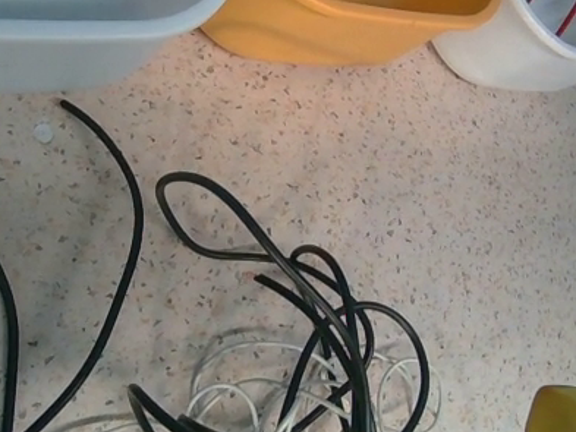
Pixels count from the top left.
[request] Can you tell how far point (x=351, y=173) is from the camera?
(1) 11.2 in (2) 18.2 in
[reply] 1
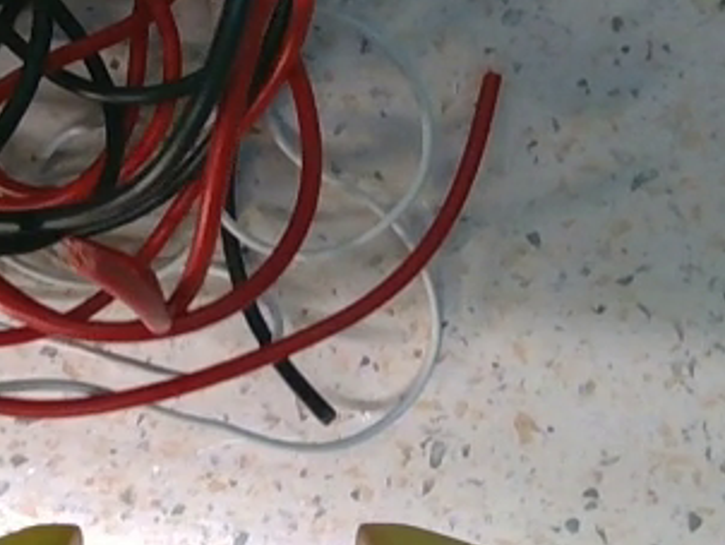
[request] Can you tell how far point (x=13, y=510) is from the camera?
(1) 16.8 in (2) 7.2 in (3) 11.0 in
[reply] 2
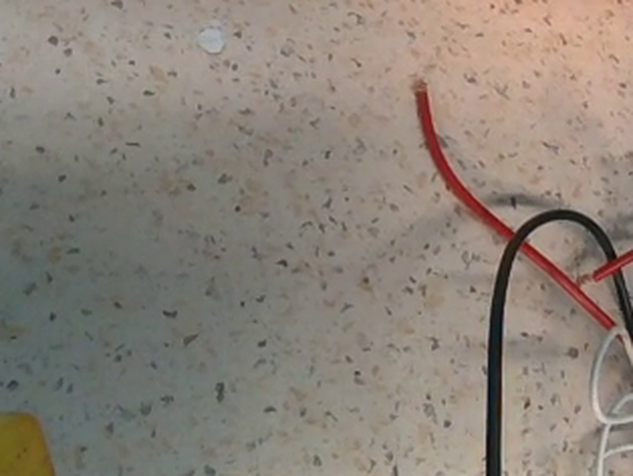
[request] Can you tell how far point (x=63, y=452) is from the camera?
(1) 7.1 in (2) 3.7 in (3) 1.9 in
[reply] 1
